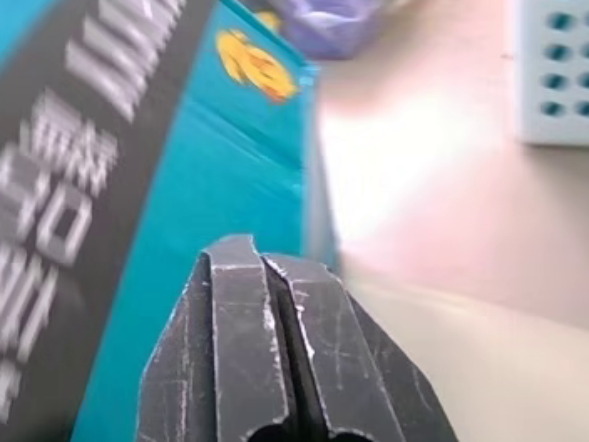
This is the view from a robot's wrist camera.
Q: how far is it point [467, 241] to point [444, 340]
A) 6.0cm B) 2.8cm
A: A)
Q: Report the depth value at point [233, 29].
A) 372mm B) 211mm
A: B)
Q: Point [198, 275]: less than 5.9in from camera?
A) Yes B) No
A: A)
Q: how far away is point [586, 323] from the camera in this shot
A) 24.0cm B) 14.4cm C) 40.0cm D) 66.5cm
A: A)
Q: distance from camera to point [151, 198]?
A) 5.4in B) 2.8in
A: A)
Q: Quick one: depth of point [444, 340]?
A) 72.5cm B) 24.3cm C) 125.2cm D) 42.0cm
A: B)
